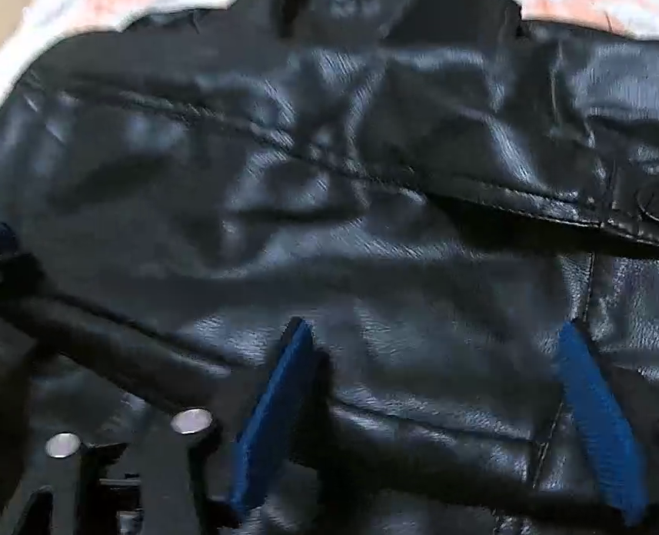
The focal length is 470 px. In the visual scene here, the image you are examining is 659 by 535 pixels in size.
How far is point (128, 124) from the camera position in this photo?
0.640 feet

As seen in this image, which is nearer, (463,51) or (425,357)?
(425,357)

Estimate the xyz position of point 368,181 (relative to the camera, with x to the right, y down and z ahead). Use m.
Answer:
(0.013, -0.029, 0.155)

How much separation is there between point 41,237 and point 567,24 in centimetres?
28.1

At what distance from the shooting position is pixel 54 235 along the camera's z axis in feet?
0.593

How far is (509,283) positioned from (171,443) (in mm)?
99

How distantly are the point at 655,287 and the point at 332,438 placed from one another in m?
0.101

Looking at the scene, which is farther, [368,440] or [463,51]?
[463,51]

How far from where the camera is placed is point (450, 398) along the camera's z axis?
115mm

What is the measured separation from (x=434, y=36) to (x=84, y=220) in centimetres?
17.6

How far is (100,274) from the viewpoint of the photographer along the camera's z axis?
165mm

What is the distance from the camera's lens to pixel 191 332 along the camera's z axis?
143 mm

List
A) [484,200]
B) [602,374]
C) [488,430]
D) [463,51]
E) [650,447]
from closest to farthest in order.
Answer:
1. [650,447]
2. [602,374]
3. [488,430]
4. [484,200]
5. [463,51]

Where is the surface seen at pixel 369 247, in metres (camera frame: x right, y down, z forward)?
(0.012, -0.006, 0.145)

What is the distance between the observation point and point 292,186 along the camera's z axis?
164 mm

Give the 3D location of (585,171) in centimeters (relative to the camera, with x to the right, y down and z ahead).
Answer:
(7.5, -2.8, 12.3)

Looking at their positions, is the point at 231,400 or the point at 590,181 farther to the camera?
the point at 590,181

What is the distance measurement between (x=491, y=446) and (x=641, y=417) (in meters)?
0.042

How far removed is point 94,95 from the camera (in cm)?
20.7

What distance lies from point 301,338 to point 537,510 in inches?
2.98

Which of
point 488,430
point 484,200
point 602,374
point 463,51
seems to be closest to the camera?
point 602,374

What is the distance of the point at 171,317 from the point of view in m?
0.147

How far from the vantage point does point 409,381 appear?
0.120 m
